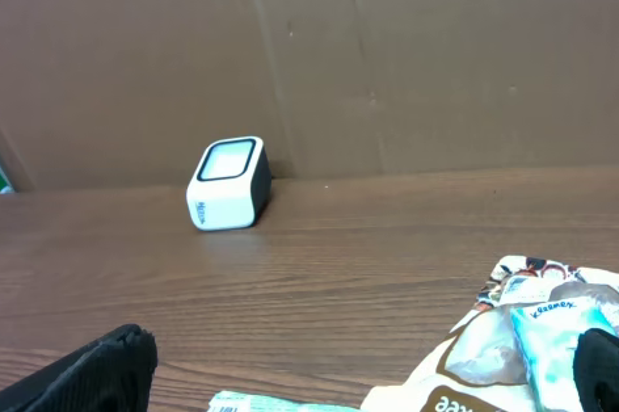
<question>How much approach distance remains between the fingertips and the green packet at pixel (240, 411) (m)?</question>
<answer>0.118</answer>
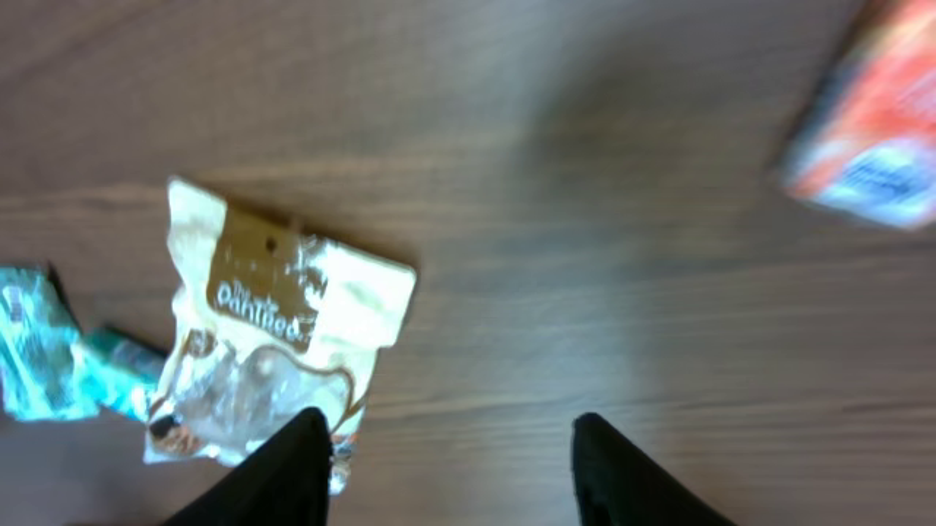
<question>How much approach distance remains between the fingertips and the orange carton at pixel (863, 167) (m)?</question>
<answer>0.103</answer>
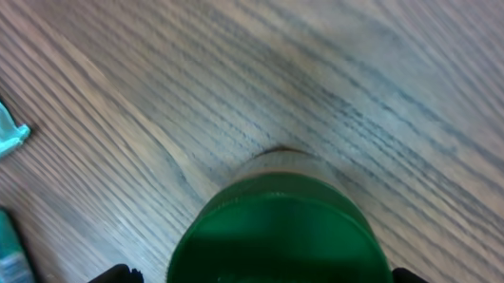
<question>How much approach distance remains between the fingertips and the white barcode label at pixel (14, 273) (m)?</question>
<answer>0.061</answer>
